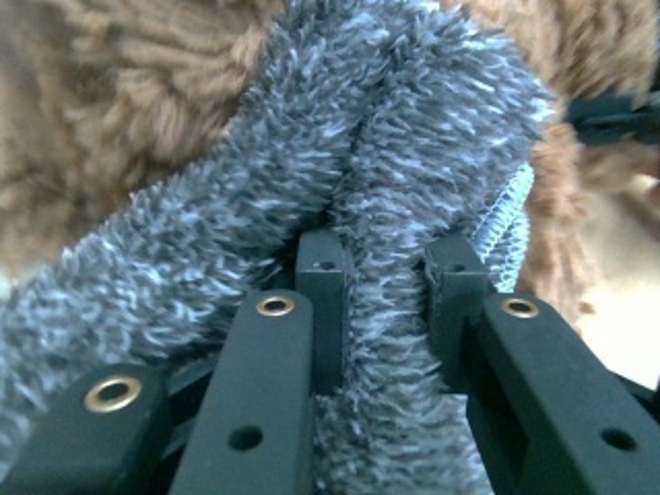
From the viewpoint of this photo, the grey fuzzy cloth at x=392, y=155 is 0.094 m away.
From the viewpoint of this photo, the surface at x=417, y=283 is 0.089 m away.
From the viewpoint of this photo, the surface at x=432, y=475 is 0.082 m away.
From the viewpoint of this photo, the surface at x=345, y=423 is 0.084 m away.
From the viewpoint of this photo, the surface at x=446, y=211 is 0.095 m away.
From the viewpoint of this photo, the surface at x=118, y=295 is 0.093 m away.
